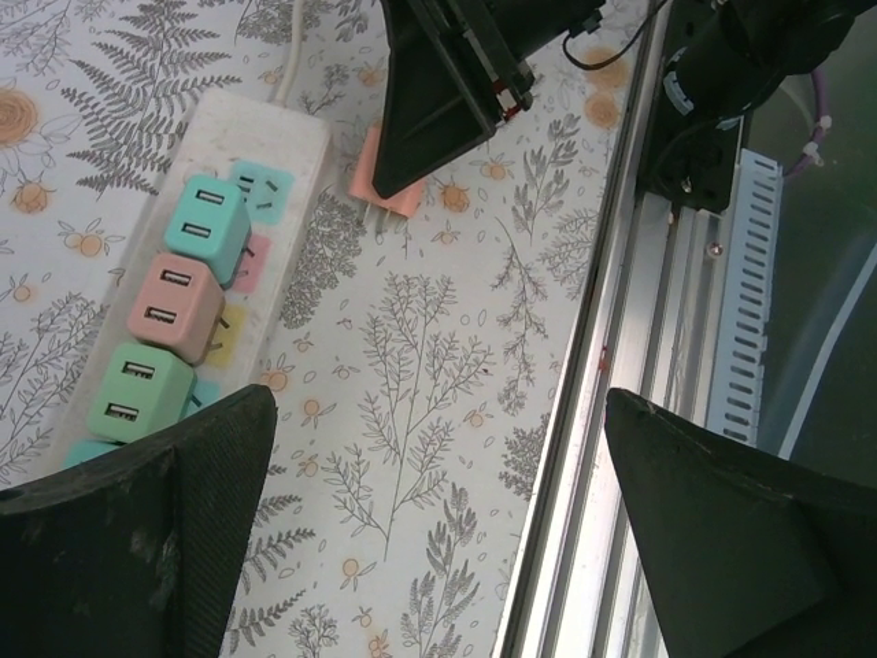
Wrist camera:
The lateral correction needed for the power strip at pixel column 295, row 151 is to the left.
Counting only the direction the gripper points, the power strip at pixel column 295, row 151 is ahead of the jaw tips by 20 centimetres.
